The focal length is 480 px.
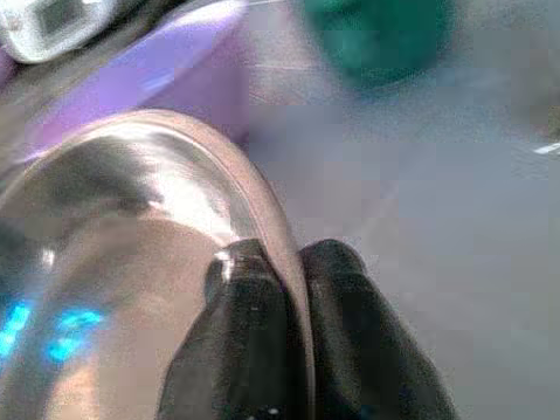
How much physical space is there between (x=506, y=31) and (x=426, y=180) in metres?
0.100

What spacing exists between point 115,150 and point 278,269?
9.0 centimetres

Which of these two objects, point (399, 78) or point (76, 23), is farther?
point (76, 23)

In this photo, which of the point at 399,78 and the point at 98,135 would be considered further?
the point at 399,78

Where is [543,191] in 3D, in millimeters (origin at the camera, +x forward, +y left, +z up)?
(161, -85, 6)

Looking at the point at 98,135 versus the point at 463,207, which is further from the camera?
the point at 463,207

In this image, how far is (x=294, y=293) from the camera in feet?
0.253

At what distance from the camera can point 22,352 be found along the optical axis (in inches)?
6.84

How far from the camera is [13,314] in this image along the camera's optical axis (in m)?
0.177

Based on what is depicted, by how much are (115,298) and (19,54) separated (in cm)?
86.4

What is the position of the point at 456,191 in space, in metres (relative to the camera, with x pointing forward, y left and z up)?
(0.179, -0.064, 0.007)

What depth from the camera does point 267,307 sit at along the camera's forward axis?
2.76 inches

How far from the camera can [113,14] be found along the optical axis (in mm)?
792

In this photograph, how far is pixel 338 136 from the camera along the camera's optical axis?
0.789ft

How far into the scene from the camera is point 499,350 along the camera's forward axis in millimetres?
130

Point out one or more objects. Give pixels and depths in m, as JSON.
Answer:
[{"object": "teal mug", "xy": [373, 8], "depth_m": 0.205}]

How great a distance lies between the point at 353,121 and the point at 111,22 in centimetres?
70.1

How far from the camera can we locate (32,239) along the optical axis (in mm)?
176
